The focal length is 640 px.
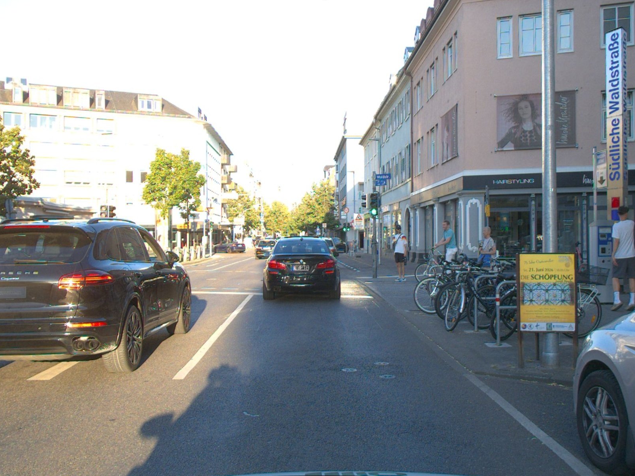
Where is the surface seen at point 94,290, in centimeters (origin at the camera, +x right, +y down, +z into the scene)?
(-226, 51, 651)

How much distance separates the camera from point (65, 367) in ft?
24.8

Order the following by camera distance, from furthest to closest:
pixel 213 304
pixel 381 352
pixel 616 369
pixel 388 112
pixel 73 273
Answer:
pixel 388 112
pixel 213 304
pixel 381 352
pixel 73 273
pixel 616 369

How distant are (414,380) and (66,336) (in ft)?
11.7

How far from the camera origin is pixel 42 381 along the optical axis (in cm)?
672

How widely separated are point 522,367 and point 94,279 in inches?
188

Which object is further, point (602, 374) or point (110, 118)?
point (110, 118)

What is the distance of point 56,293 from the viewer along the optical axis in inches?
246

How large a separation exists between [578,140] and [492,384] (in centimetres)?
2051

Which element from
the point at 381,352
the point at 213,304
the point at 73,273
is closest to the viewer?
the point at 73,273

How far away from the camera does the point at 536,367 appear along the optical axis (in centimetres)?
724

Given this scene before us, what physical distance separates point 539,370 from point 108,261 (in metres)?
4.87

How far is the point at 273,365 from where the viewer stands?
7.61 metres

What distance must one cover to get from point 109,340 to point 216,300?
29.5ft

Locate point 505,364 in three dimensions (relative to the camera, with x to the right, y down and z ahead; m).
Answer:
(2.19, 1.40, 7.43)

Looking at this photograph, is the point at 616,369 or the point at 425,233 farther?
the point at 425,233

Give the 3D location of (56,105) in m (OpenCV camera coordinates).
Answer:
(-31.77, -15.39, 78.10)

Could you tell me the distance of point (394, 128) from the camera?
4625 centimetres

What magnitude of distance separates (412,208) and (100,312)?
3246cm

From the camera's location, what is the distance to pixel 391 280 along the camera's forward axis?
22062 millimetres

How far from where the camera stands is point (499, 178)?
83.9 ft

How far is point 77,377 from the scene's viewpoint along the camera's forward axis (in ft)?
23.0

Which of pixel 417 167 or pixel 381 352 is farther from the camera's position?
pixel 417 167
